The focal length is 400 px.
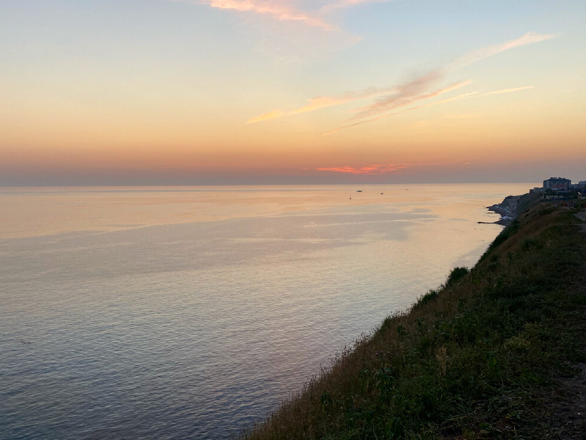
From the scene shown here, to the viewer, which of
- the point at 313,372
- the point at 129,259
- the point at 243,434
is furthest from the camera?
the point at 129,259

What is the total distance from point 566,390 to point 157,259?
73745 mm

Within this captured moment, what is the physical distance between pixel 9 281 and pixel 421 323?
59406mm

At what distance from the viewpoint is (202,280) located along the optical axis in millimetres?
59857

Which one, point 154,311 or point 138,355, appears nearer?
point 138,355

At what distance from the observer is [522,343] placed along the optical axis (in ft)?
42.7

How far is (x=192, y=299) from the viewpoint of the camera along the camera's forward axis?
4950cm

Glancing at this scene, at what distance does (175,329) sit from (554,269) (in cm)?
3222

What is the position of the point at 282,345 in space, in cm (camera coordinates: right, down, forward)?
(-105, 1131, 3578)

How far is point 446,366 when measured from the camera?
13100 mm

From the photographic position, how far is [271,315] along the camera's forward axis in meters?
44.7

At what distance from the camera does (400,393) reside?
12.5 metres

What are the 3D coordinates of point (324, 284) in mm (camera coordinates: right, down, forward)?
(4539, 9460, 58414)

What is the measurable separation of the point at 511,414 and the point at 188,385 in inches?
959

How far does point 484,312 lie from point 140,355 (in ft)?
90.6

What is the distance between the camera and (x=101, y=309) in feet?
149

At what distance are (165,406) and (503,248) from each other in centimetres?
4136

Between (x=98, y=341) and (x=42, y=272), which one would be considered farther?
(x=42, y=272)

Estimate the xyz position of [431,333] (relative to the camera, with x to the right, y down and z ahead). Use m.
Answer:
(6.19, 5.14, 18.32)

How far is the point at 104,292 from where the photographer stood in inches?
2066

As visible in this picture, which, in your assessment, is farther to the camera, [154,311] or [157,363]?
[154,311]

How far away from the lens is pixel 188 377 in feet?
98.4

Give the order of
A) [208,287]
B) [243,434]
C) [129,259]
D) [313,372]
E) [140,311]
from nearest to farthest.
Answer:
[243,434] < [313,372] < [140,311] < [208,287] < [129,259]
